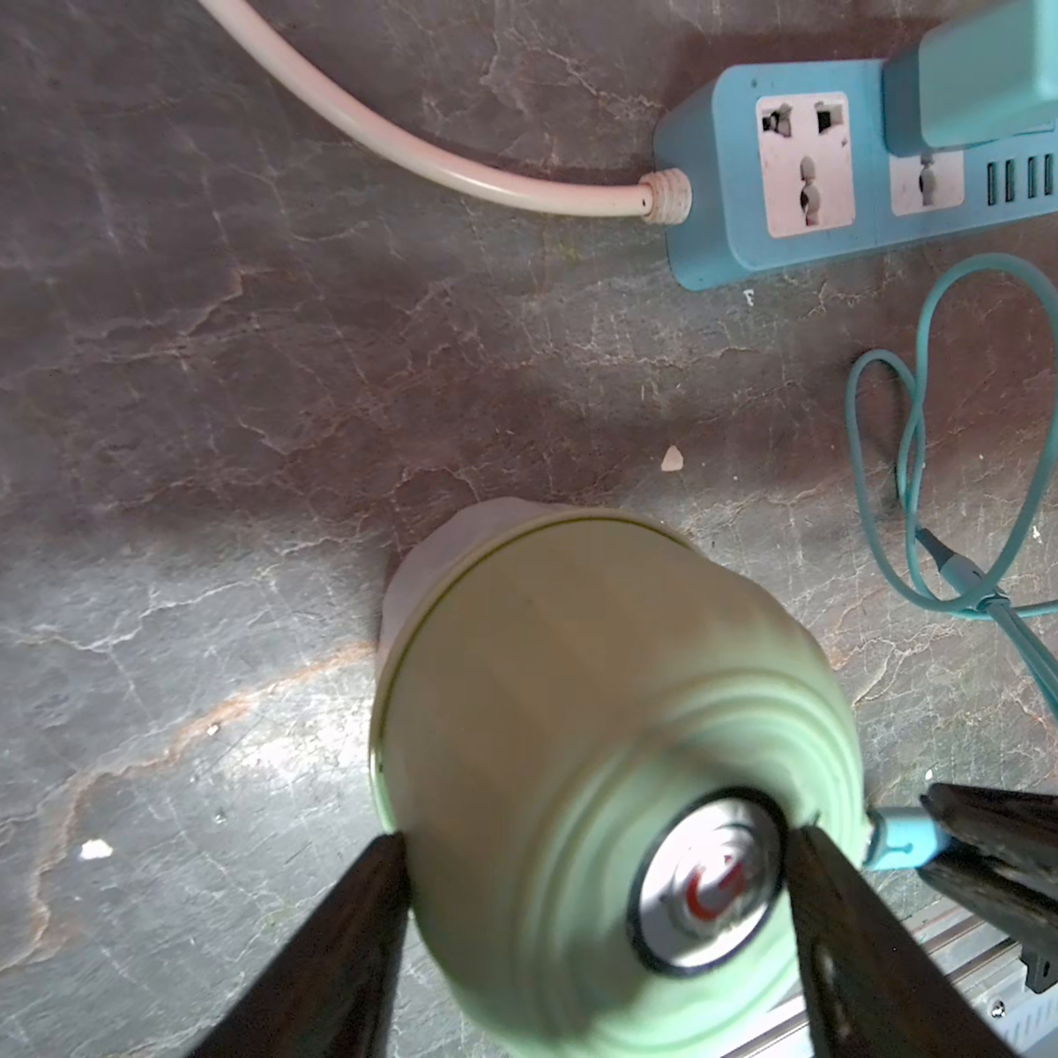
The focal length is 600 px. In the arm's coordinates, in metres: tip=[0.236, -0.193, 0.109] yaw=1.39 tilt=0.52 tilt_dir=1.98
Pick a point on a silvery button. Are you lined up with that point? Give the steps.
Silvery button: at (706, 884)
Spot straight below the gripper: (599, 862)
Gap right in the image ≈ 0.011 m
Gap up in the image ≈ 0.003 m
Image right, in the arm's axes = (cos(yaw), sin(yaw)) = (cos(1.39), sin(1.39)) = (0.180, 0.984)
Image up, in the arm's axes = (-sin(yaw), cos(yaw)) = (-0.984, 0.180)
Move = gap right × image right + gap up × image up = 0.011 × (0.180, 0.984) + 0.003 × (-0.984, 0.180) = (-0.001, 0.011) m
Goal = tip + move = (0.236, -0.193) + (-0.001, 0.011) = (0.235, -0.182) m
Distance to move = √((-0.001)² + 0.011²) = 0.011 m
Lined up (within 0.02 m)? 0.011 < 0.02, so yes
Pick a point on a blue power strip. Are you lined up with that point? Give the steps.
Blue power strip: at (870, 241)
Spot straight below the gripper: (599, 862)
Gap right in the image ≈ 0.126 m
Gap up in the image ≈ 0.115 m
Image right, in the arm's axes = (cos(yaw), sin(yaw)) = (cos(1.39), sin(1.39)) = (0.180, 0.984)
Image up, in the arm's axes = (-sin(yaw), cos(yaw)) = (-0.984, 0.180)
Move = gap right × image right + gap up × image up = 0.126 × (0.180, 0.984) + 0.115 × (-0.984, 0.180) = (-0.090, 0.145) m
Goal = tip + move = (0.236, -0.193) + (-0.090, 0.145) = (0.146, -0.048) m
Distance to move = √((-0.090)² + 0.145²) = 0.171 m
Lined up (within 0.02 m)? 0.171 ≥ 0.02, so no
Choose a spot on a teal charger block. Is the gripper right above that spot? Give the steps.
Teal charger block: at (1014, 81)
Spot straight below the gripper: (599, 862)
Gap right in the image ≈ 0.127 m
Gap up in the image ≈ 0.141 m
Image right, in the arm's axes = (cos(yaw), sin(yaw)) = (cos(1.39), sin(1.39)) = (0.180, 0.984)
Image up, in the arm's axes = (-sin(yaw), cos(yaw)) = (-0.984, 0.180)
Move = gap right × image right + gap up × image up = 0.127 × (0.180, 0.984) + 0.141 × (-0.984, 0.180) = (-0.116, 0.150) m
Goal = tip + move = (0.236, -0.193) + (-0.116, 0.150) = (0.120, -0.043) m
Distance to move = √((-0.116)² + 0.150²) = 0.190 m
Lined up (within 0.02 m)? 0.190 ≥ 0.02, so no
